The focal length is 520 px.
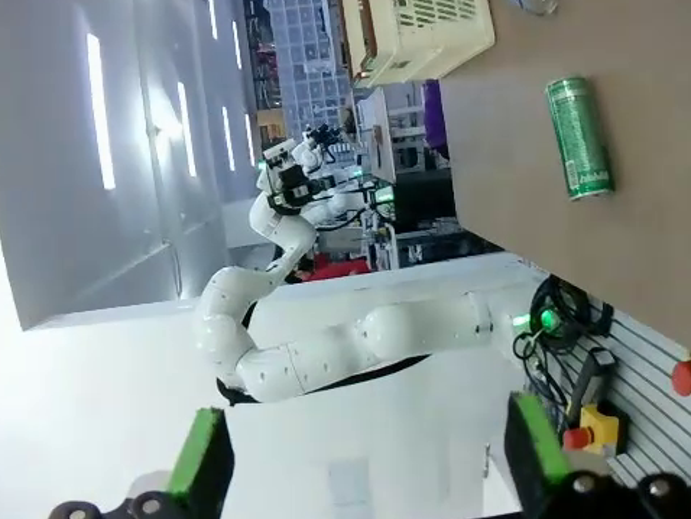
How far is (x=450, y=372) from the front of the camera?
208.9cm

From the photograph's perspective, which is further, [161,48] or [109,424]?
[161,48]

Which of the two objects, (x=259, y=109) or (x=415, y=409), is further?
(x=259, y=109)

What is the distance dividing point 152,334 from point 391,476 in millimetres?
1205

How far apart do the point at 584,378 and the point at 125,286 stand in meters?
3.12

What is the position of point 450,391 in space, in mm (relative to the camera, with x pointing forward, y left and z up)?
(2110, -440, -551)

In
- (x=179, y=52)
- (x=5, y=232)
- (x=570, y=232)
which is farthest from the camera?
(x=179, y=52)

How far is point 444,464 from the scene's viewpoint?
2.20 m

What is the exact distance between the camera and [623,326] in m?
0.73

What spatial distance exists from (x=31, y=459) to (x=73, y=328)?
2.642ft

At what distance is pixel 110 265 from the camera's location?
3.11m

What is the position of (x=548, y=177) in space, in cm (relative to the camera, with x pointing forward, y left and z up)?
(68.1, -28.3, 11.3)

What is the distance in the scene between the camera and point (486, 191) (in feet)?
3.12

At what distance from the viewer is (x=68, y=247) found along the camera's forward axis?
99.87 inches

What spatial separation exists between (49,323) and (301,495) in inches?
54.40

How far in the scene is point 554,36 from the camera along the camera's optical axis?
57.3 cm

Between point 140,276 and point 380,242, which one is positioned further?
point 140,276

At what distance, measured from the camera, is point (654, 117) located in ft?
1.38

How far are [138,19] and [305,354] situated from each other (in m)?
3.99

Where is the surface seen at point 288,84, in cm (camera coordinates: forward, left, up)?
(726.0, 82.2, 254.2)

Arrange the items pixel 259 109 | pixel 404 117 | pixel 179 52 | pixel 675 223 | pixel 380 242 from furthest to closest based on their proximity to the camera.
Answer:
1. pixel 259 109
2. pixel 179 52
3. pixel 404 117
4. pixel 380 242
5. pixel 675 223

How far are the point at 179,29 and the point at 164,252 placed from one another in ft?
8.52

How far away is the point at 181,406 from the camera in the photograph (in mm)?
2077
